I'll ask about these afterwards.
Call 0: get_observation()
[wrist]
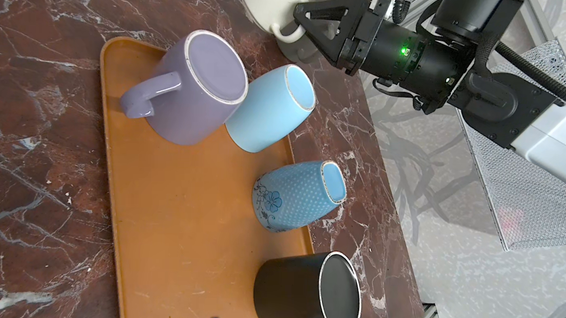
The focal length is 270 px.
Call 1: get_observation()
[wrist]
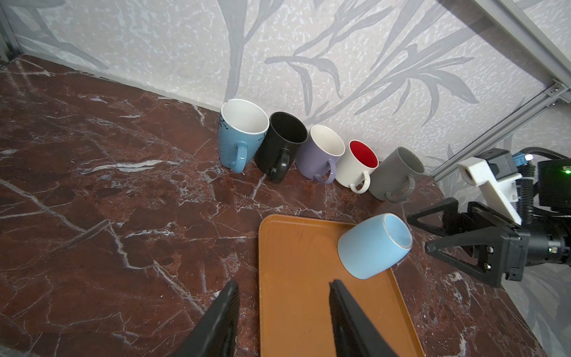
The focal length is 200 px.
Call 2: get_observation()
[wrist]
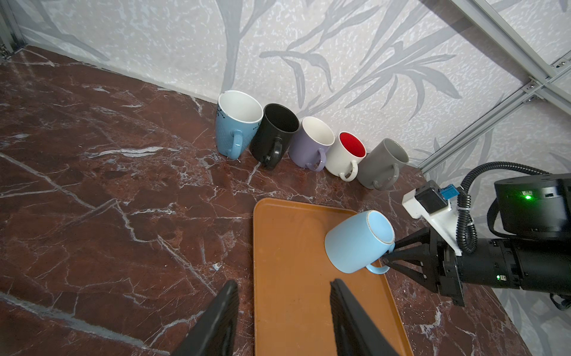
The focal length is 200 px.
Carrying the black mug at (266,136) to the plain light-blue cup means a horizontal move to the right in the frame.
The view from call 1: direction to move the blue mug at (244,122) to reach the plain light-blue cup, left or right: right
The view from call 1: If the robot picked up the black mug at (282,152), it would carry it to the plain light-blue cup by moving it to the right in the frame.
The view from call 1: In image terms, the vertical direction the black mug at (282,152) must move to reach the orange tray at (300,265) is down.
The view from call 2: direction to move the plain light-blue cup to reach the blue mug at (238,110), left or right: left
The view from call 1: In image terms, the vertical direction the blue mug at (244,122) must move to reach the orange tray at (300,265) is down.
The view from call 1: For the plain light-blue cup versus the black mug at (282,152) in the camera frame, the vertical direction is down.
